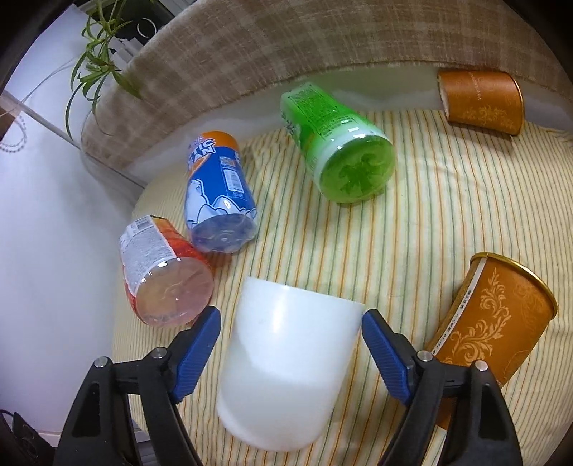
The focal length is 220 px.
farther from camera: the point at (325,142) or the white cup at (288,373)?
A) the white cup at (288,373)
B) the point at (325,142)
B) the point at (325,142)
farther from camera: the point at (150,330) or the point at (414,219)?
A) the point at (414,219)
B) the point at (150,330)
B) the point at (150,330)
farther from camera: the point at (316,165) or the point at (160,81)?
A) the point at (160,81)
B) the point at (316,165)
A) the point at (160,81)
